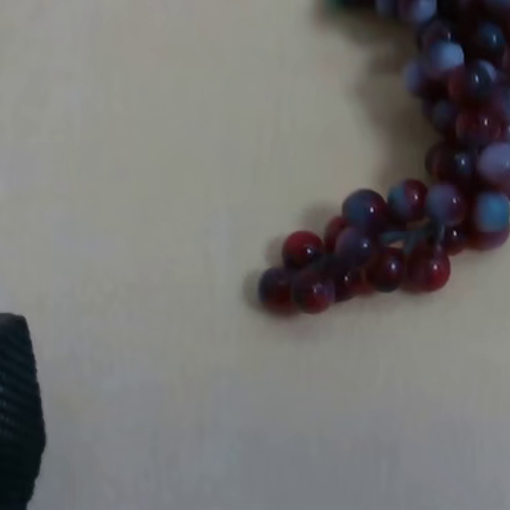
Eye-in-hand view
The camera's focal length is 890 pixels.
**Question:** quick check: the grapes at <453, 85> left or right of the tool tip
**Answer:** Right.

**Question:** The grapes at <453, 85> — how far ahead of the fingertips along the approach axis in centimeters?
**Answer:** 26.1 centimetres.

